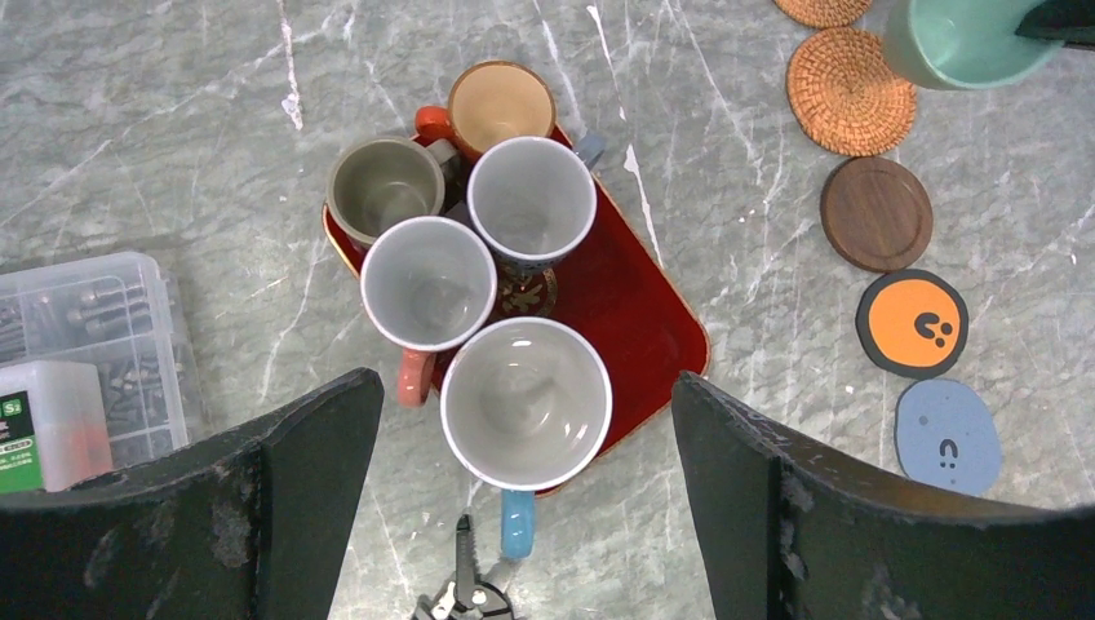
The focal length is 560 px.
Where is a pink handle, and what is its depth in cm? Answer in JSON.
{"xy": [416, 368], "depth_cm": 29.3}
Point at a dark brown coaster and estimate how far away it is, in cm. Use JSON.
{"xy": [876, 203], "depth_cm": 41.9}
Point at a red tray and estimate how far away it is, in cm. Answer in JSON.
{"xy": [621, 304], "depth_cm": 38.6}
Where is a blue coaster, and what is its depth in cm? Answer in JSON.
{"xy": [944, 429], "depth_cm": 40.4}
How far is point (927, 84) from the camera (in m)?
0.338
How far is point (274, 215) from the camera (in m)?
0.367
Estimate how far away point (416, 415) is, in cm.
36.1
